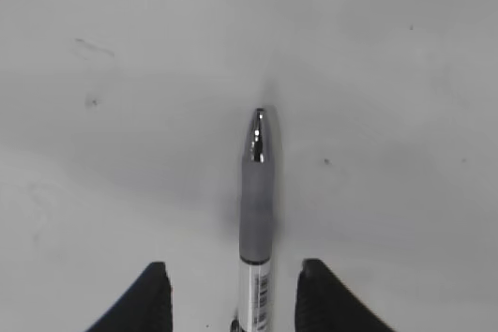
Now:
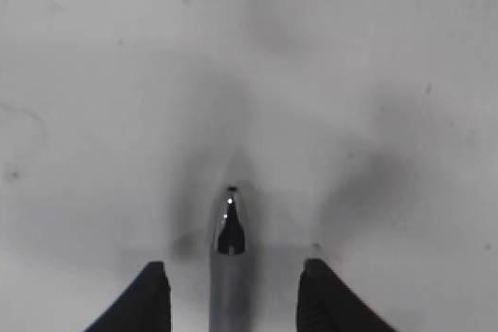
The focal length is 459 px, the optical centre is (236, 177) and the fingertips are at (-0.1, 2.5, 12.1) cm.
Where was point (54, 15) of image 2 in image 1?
out of view
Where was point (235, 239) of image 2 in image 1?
[264, 150]
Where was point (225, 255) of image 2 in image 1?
[256, 162]
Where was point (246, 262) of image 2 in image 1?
[270, 172]
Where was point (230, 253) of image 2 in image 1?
[260, 160]
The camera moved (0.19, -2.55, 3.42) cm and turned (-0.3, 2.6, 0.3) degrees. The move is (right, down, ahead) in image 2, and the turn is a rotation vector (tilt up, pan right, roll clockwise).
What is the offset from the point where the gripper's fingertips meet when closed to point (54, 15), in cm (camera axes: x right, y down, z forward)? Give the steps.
Same point in image 1: out of view, so can't triangulate
Estimated depth ≈ 10.3 cm
Right of the camera = (x - centre x) * depth / focal length = (54 - 236) * 10.3 / 459 = -4.1 cm
Down from the camera = (y - centre y) * depth / focal length = (15 - 177) * 10.3 / 459 = -3.6 cm
From the fingertips = (right, down, depth) - fingertips = (-4.1, -3.6, 10.3) - (-0.1, 2.5, 12.1) = (-4.0, -6.1, -1.8) cm
Is that point where the fingertips would close? no
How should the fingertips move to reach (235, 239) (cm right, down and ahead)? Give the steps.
Same point in image 1: (264, 150)
Lens distortion: small
Without the rotation = (264, 150) rotated by (0.3, -2.6, -0.3) degrees = (243, 148)
Disparity in y = 148 - 239 = -91 px
Pixels from centre = 148 - 177 = -29 px
Depth = (focal length * move down - pixels from centre * move ahead) / disparity = (459 * (-2.55) - (-29) * 3.42) / (-91) = (-1170.45 - (-99.18)) / (-91) = -1071.27 / (-91) = 11.8 cm
Right of the camera = (x - centre x) * depth / focal length = (235 - 236) * 11.8 / 459 = 0.0 cm
Down from the camera = (y - centre y) * depth / focal length = (239 - 177) * 11.8 / 459 = 1.6 cm
From the fingertips = (right, down, depth) - fingertips = (0.0, 1.6, 11.8) - (-0.1, 2.5, 12.1) = (0.1, -0.9, -0.3) cm
Is that point where the fingertips would close? yes
